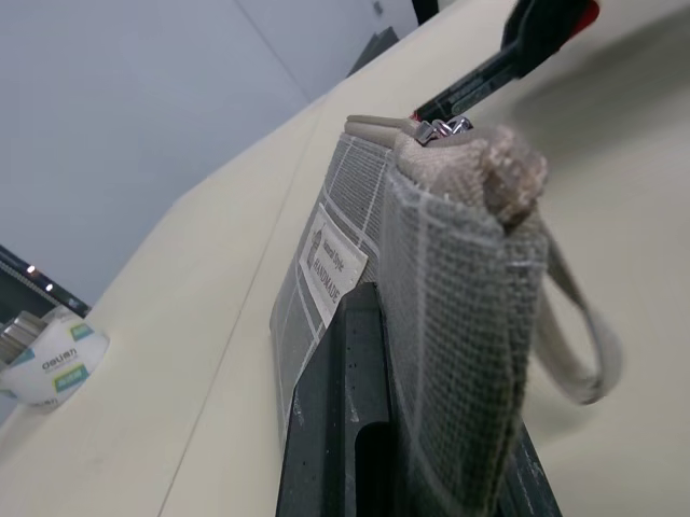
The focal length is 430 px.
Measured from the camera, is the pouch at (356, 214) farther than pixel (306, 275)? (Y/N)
N
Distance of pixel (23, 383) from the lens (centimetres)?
Pixel (23, 383) sits about 37.9 centimetres away.
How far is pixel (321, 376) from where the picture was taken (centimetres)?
Maybe 6.7 centimetres.
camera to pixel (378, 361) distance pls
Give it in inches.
The camera is 2.6 inches from pixel (378, 361).
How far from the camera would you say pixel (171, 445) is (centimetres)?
Maybe 23.5 centimetres.
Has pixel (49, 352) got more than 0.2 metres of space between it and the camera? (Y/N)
Y
